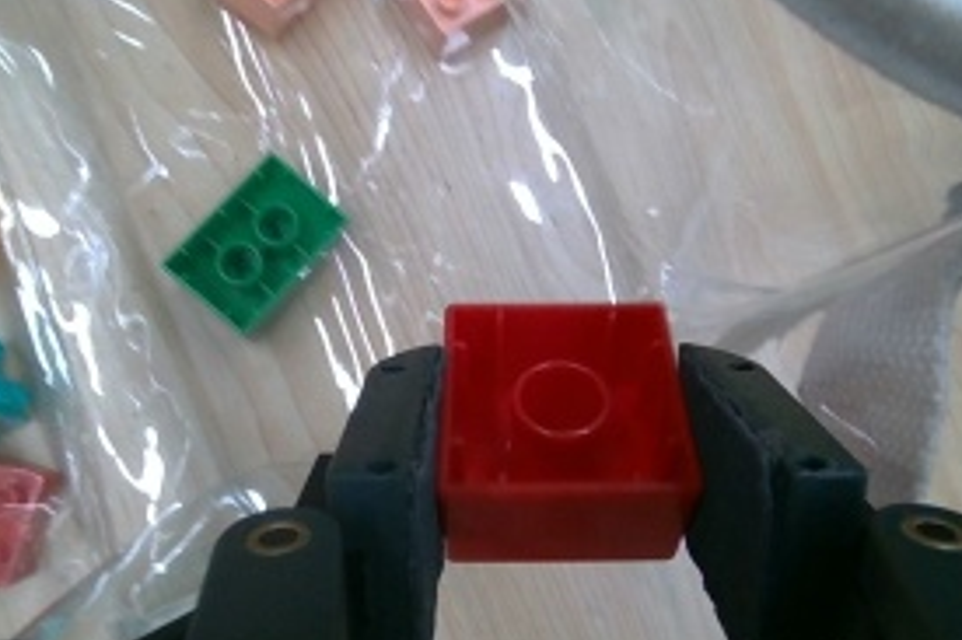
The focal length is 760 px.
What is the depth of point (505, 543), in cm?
9.5
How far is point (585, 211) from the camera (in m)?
0.272
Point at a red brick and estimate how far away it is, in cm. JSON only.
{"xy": [561, 435], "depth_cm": 9.2}
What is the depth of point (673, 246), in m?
0.278
